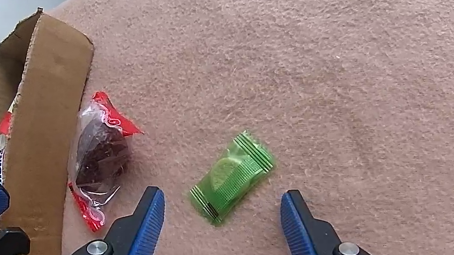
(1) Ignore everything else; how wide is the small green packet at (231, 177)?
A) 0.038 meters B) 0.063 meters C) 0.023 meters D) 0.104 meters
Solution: C) 0.023 meters
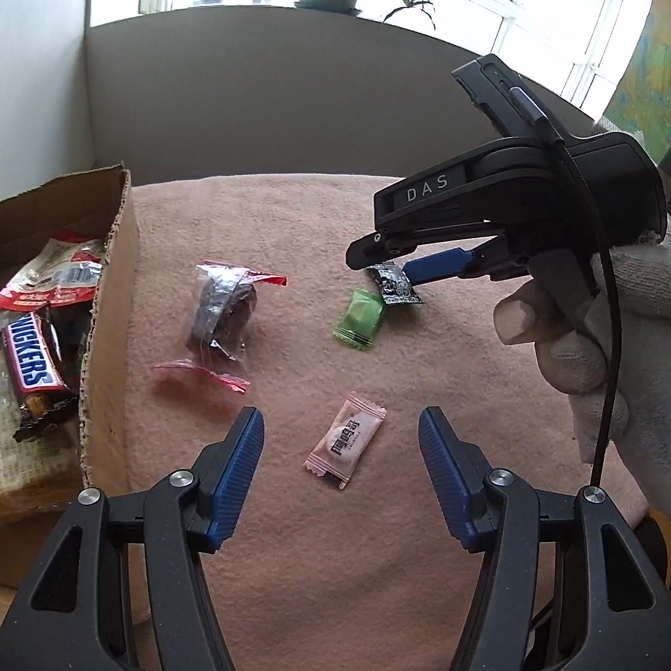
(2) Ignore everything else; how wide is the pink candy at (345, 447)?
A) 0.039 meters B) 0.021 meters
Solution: B) 0.021 meters
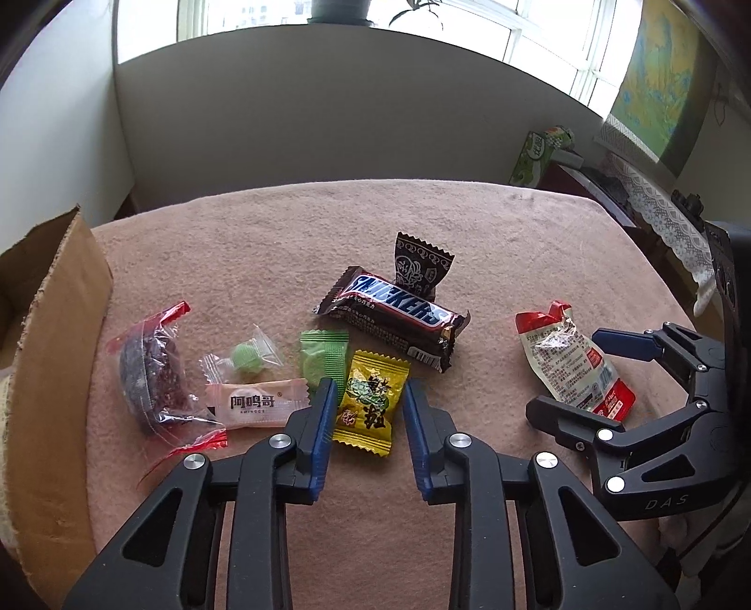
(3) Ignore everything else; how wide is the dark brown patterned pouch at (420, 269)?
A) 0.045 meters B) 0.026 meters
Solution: B) 0.026 meters
